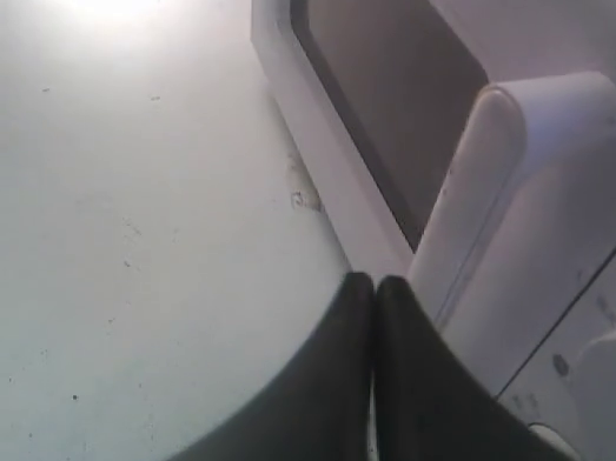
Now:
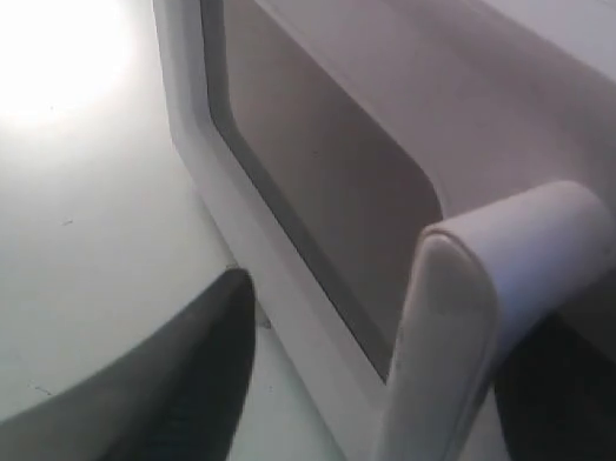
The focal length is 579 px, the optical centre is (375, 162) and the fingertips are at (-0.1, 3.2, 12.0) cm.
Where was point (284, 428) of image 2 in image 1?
[317, 279]
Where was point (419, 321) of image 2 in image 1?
[470, 151]
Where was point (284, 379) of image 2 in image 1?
[326, 247]
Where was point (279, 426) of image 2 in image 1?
[313, 277]
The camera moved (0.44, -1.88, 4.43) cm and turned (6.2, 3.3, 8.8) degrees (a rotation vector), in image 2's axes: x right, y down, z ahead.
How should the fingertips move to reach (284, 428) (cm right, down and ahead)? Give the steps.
In image 1: (317, 279)
Lens distortion: small
Without the rotation = (317, 279) rotated by (-6.2, -3.3, -8.8) degrees = (305, 357)
Disparity in y = 357 - 428 = -71 px
Pixels from centre = 357 - 162 = 195 px
Depth = (focal length * move down - pixels from centre * move ahead) / disparity = (579 * (-1.88) - 195 * 4.43) / (-71) = (-1088.52 - 863.85) / (-71) = -1952.37 / (-71) = 27.5 cm
Right of the camera = (x - centre x) * depth / focal length = (284 - 375) * 27.5 / 579 = -4.3 cm
Down from the camera = (y - centre y) * depth / focal length = (428 - 162) * 27.5 / 579 = 12.6 cm
From the fingertips = (right, down, depth) - fingertips = (-4.3, 12.6, 27.5) - (-0.1, 3.2, 12.0) = (-4.2, 9.4, 15.5) cm
Between the fingers? no
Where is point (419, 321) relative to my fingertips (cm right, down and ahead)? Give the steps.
In image 1: (470, 151)
Lens distortion: small
Without the rotation = (470, 151) rotated by (-6.2, -3.3, -8.8) degrees = (438, 202)
Disparity in y = 202 - 321 = -119 px
Pixels from centre = 202 - 162 = 40 px
Depth = (focal length * move down - pixels from centre * move ahead) / disparity = (579 * (-1.88) - 40 * 4.43) / (-119) = (-1088.52 - 177.2) / (-119) = -1265.72 / (-119) = 10.6 cm
Right of the camera = (x - centre x) * depth / focal length = (419 - 375) * 10.6 / 579 = 0.8 cm
Down from the camera = (y - centre y) * depth / focal length = (321 - 162) * 10.6 / 579 = 2.9 cm
From the fingertips = (right, down, depth) - fingertips = (0.8, 2.9, 10.6) - (-0.1, 3.2, 12.0) = (0.9, -0.3, -1.4) cm
Between the fingers? yes
